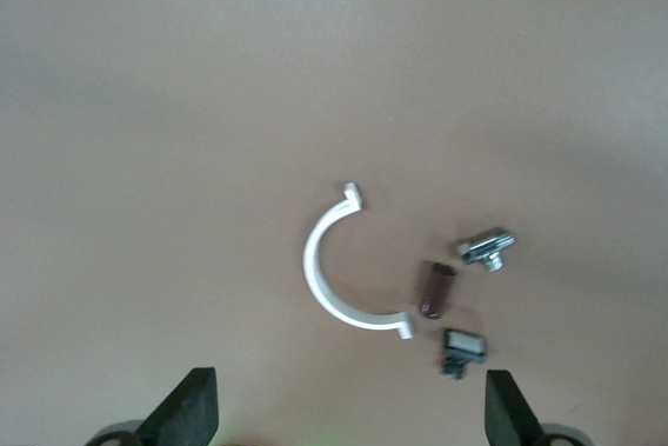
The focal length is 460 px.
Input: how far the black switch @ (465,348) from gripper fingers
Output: roughly 40.3 centimetres
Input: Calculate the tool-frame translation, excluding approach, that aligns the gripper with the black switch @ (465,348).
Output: right: 11.1 centimetres / down: 12.0 centimetres
